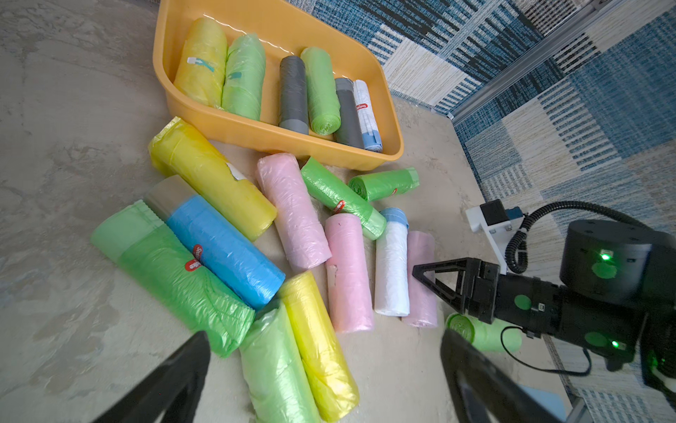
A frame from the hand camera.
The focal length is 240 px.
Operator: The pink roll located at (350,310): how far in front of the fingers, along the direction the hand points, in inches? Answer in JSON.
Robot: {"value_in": 4.9}
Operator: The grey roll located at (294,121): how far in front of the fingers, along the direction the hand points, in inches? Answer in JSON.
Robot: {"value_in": 10.8}
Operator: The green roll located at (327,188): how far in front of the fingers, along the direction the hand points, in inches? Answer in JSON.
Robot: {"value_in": 9.1}
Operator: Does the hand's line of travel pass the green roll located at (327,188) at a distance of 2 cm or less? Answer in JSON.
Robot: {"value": false}
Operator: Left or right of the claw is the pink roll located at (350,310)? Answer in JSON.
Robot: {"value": "right"}
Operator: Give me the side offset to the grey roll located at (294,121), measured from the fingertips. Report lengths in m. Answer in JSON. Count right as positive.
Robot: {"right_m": -0.044}
